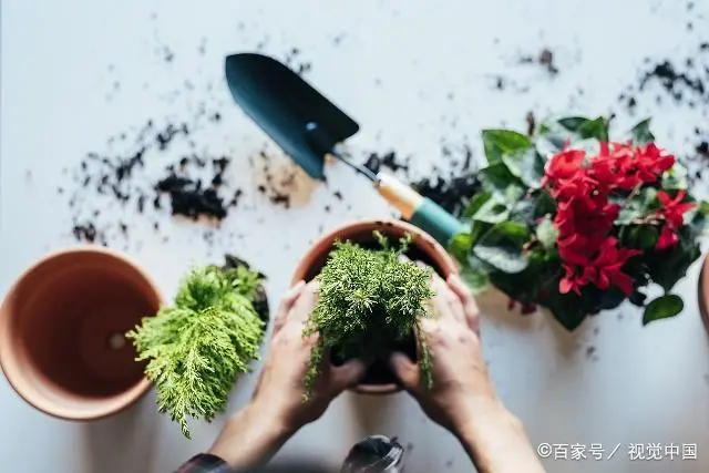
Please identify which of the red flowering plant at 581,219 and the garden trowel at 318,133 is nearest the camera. the red flowering plant
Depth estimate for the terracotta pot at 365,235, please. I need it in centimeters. 118 centimeters
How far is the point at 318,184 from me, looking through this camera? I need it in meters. 1.30 meters
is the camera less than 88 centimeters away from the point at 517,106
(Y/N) N
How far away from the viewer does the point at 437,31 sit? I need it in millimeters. 1318 millimeters
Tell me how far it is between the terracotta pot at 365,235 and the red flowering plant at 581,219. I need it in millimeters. 197 millimeters
